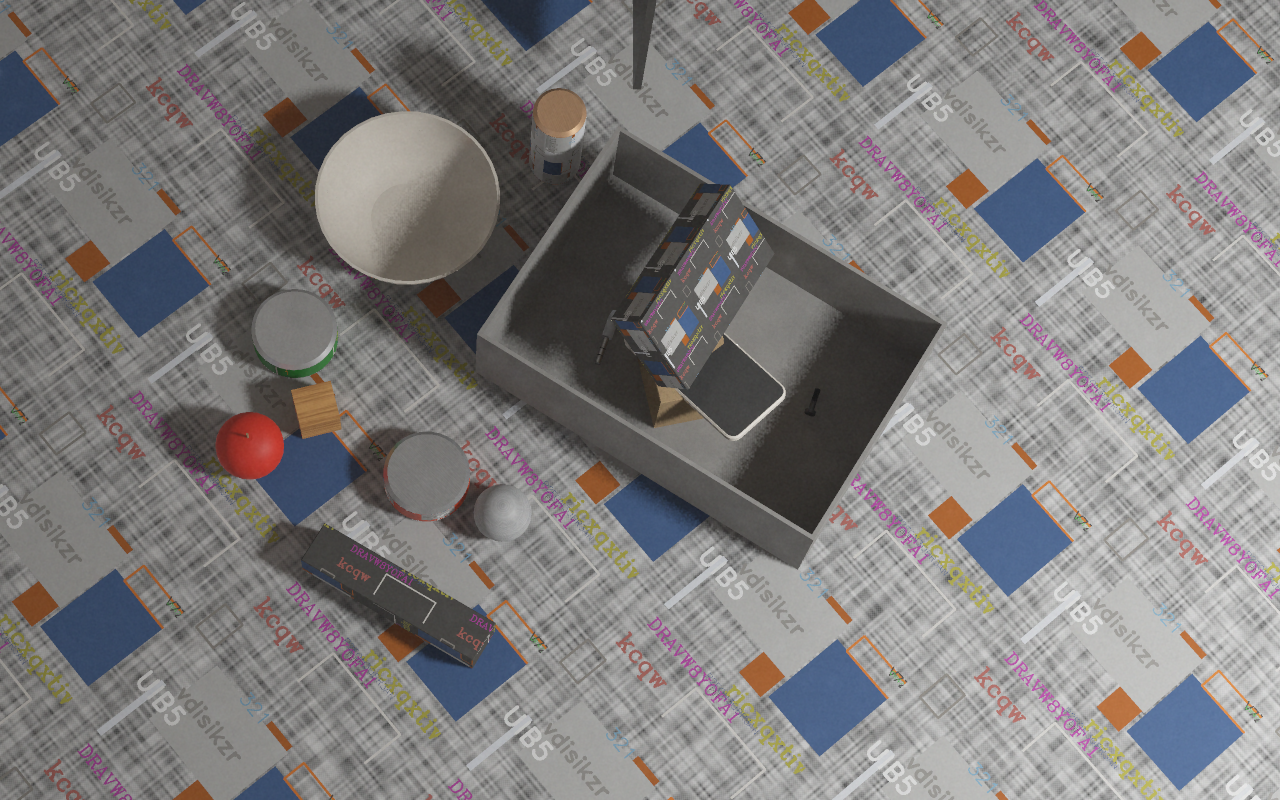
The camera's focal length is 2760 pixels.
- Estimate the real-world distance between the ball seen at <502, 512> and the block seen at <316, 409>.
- 0.21 m
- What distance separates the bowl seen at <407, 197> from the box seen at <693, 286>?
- 0.36 m
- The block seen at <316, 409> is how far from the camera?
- 2.72 m
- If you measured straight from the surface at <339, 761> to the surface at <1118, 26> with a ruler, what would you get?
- 1.13 m
